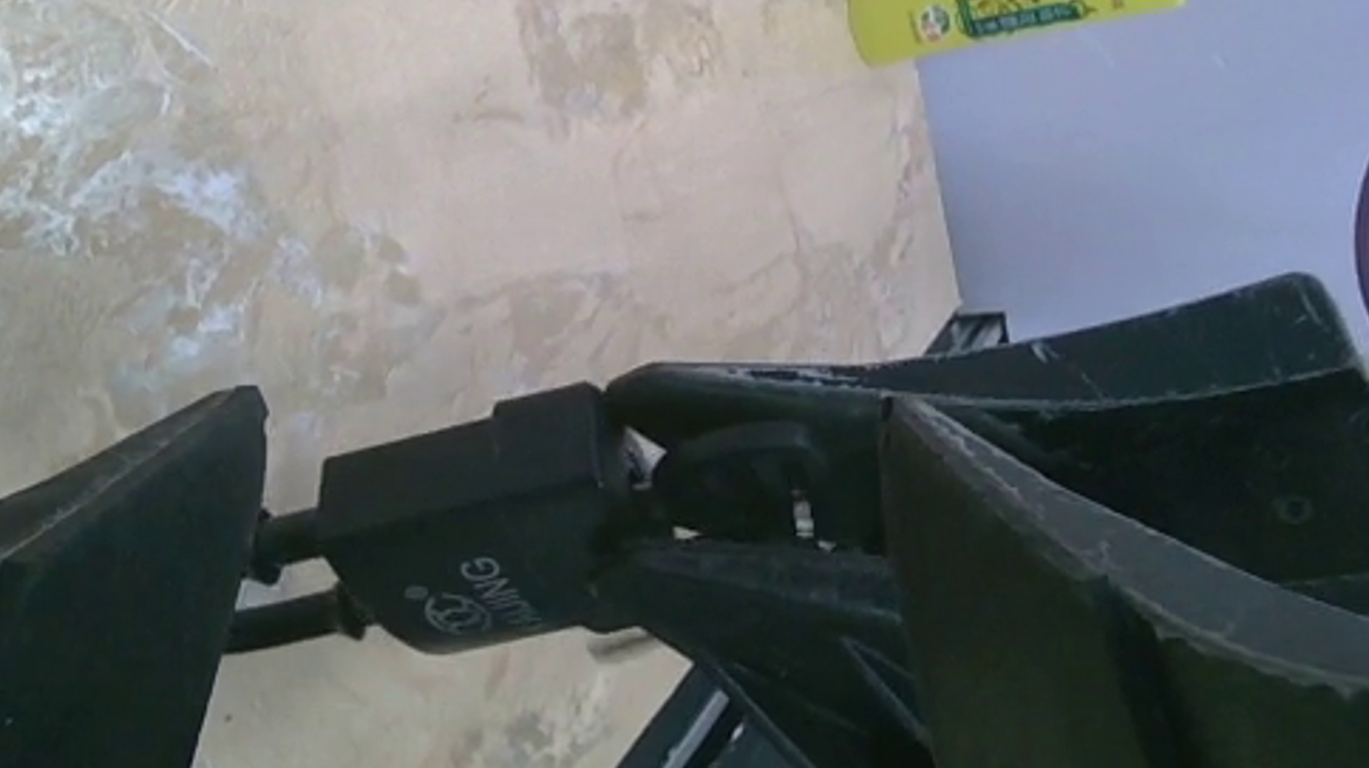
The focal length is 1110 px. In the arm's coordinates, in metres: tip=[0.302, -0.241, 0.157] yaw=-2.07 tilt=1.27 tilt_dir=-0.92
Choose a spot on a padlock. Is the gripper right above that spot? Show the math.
Padlock: pixel (469, 528)
Spot straight below the gripper: (27, 440)
Gap right in the picture ≈ 0.009 m
Gap up in the picture ≈ -0.016 m
Picture right, in the arm's axes = (cos(yaw), sin(yaw)) = (cos(-2.07), sin(-2.07)) = (-0.479, -0.878)
Picture up, in the arm's axes = (-sin(yaw), cos(yaw)) = (0.878, -0.479)
Move = gap right × picture right + gap up × picture up = 0.009 × (-0.479, -0.878) + (-0.016) × (0.878, -0.479) = (-0.018, 0.000) m
Target = tip + move = (0.302, -0.241) + (-0.018, 0.000) = (0.284, -0.241) m
Distance to move = √((-0.018)² + 0.000²) = 0.018 m
Lined up (within 0.02 m)? 0.018 < 0.02, so yes
